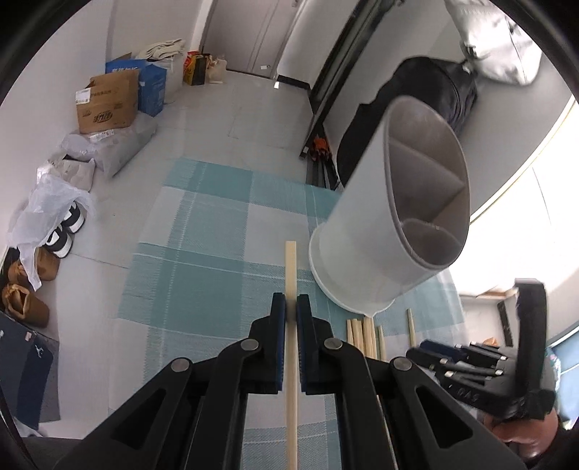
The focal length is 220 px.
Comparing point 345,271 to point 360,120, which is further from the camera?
point 360,120

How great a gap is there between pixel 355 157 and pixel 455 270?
47.1 cm

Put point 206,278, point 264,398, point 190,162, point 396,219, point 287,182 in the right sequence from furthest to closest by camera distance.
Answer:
point 287,182 → point 190,162 → point 206,278 → point 264,398 → point 396,219

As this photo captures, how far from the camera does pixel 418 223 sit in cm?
13.9

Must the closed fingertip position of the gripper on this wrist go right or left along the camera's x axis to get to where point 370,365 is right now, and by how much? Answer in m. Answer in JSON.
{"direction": "right", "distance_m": 0.030}

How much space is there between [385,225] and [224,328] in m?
0.14

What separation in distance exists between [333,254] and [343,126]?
3.540ft

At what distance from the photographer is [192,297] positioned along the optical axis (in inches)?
6.59

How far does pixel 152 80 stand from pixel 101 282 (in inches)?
37.67

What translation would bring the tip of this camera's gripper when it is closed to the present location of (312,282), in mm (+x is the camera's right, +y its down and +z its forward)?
(23, 1, 86)

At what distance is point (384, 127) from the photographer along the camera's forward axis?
121 millimetres

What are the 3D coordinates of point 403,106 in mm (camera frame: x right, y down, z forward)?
(87, -107, 129)

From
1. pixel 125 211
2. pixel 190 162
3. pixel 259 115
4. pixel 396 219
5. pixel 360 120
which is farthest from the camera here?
pixel 259 115

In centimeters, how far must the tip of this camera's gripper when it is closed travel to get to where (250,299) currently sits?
6.5

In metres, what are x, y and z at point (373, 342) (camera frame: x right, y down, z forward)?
(0.085, 0.097, 0.199)

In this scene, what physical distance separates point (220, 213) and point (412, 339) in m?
0.26

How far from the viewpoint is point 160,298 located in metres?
0.16

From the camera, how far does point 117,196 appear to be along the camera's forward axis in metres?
0.62

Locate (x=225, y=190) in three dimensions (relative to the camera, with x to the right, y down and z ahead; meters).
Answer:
(-0.072, -0.064, 0.242)

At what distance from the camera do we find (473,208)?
33.8cm

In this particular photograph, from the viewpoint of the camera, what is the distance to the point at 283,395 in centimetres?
14.8

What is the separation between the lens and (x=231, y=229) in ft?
0.71

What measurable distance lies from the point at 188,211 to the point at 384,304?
0.22m

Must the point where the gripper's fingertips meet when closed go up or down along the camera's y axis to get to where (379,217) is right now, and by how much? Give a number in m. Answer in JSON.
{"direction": "up", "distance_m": 0.053}

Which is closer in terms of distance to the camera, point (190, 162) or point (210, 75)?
point (190, 162)

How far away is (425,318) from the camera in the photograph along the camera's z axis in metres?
0.24
